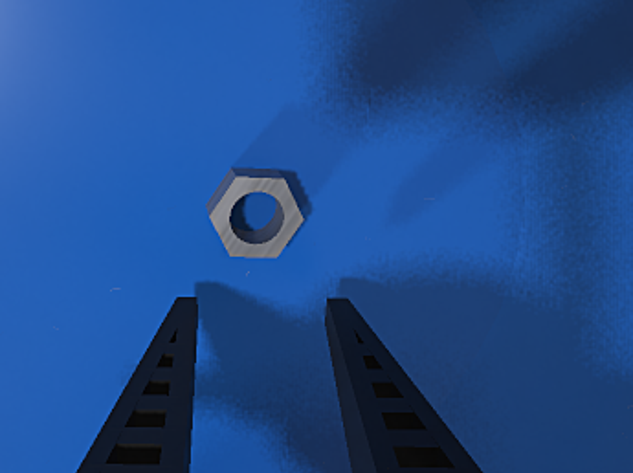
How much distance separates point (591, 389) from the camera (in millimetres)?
164

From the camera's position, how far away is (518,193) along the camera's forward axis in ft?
0.502

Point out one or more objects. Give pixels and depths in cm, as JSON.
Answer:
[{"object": "nut", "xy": [272, 230], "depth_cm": 13.7}, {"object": "plate", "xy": [35, 105], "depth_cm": 12.3}]

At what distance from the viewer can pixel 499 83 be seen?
144mm

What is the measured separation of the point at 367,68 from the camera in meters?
0.137

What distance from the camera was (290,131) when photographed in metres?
0.137

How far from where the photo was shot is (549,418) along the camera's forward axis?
0.166 m

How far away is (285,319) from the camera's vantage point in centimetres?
15.0
